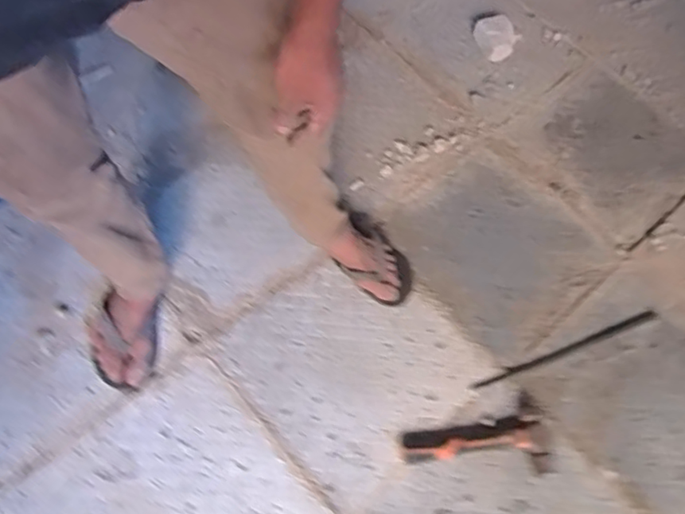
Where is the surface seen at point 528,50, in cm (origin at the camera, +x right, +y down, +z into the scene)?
(45.3, -50.3, 143.1)

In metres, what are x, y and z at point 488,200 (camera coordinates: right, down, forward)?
(0.306, -0.119, 1.219)

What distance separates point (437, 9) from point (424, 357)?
916 millimetres

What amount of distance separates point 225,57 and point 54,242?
2.153ft

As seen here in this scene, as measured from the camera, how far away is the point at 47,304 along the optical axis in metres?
1.015

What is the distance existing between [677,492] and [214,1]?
103.1 centimetres

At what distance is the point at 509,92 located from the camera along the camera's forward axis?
136.0cm

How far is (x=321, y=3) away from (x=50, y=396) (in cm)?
79.0

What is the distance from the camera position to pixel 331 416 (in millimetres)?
978

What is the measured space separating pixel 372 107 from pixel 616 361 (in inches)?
28.44

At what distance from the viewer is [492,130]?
1307 millimetres

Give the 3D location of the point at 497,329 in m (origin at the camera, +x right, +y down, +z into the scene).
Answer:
(0.291, 0.136, 1.089)

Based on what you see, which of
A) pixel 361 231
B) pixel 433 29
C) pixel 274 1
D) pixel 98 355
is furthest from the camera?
pixel 433 29

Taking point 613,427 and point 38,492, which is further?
point 613,427

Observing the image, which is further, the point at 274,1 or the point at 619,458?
the point at 619,458

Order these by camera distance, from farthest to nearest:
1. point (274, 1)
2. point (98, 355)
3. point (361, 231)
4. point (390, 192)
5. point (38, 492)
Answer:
point (390, 192), point (361, 231), point (98, 355), point (38, 492), point (274, 1)

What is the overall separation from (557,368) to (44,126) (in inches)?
35.91

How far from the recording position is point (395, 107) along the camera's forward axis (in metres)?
1.307

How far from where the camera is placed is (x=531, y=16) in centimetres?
148.7

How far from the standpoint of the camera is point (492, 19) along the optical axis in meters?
1.410

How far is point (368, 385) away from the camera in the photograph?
3.318 ft

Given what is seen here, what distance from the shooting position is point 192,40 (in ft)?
1.944
